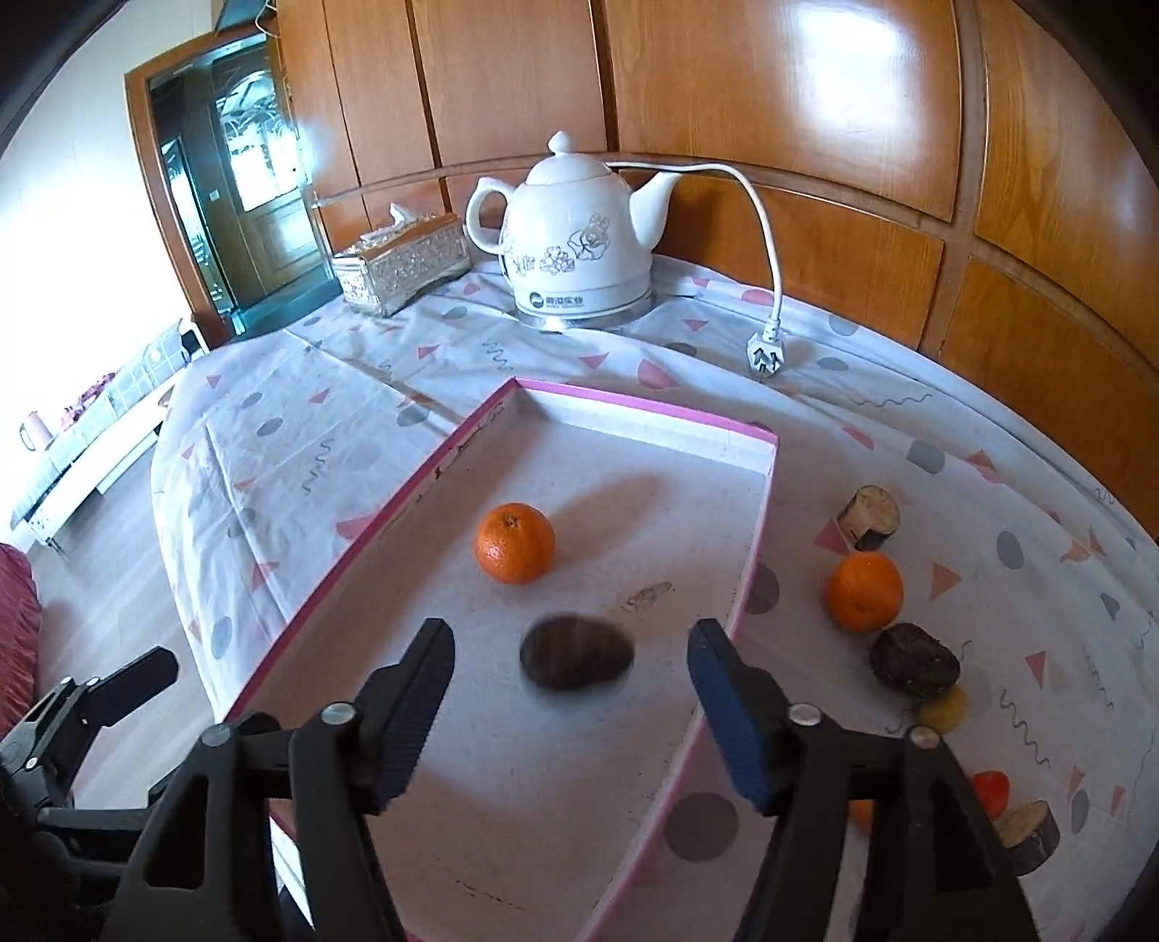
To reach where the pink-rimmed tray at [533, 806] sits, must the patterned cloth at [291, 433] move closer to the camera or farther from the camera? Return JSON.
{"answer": "closer"}
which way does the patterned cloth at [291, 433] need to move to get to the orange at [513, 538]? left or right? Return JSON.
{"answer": "right"}
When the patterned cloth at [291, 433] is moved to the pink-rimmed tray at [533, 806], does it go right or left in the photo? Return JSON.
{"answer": "right"}
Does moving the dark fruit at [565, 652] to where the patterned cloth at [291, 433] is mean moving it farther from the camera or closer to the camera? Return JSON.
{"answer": "farther"}
